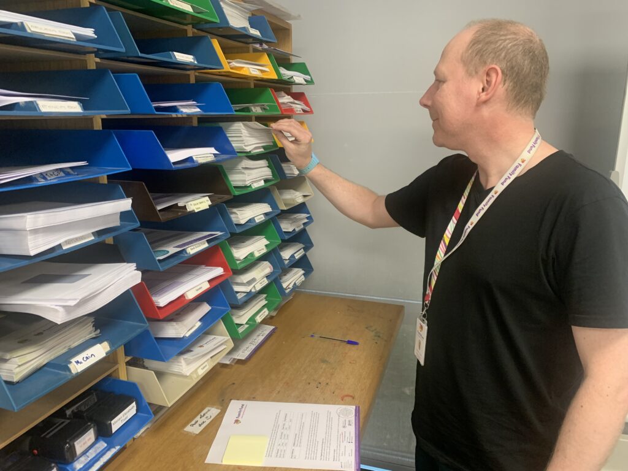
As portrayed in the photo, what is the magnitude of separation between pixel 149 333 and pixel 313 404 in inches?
20.6

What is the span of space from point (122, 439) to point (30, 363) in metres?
0.31

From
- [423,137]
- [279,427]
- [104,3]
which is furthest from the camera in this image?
[423,137]

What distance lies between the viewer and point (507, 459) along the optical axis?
1.09m

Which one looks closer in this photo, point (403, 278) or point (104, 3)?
point (104, 3)

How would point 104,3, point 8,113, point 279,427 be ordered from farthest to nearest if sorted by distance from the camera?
point 279,427, point 104,3, point 8,113

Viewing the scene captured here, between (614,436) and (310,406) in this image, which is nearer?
(614,436)

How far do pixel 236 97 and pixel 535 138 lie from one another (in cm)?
98

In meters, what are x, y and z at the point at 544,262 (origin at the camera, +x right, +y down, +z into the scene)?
(0.49, 0.06, 0.96)

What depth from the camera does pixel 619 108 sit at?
5.73 ft

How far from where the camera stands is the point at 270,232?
1.69 meters

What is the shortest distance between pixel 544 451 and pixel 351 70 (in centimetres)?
163

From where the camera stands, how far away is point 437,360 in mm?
1194

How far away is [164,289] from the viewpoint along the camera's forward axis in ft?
3.86

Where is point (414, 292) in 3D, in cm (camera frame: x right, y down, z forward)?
(48, 27, 215)

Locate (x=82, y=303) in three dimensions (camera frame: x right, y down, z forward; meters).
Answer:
(-0.44, 0.13, 0.86)

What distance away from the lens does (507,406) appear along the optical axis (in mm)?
1083

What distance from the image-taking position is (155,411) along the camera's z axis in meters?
1.27

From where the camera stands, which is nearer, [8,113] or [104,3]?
[8,113]

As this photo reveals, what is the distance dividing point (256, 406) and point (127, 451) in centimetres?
35

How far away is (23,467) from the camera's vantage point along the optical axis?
3.03ft

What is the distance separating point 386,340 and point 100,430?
1.03 metres

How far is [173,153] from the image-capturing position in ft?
3.55
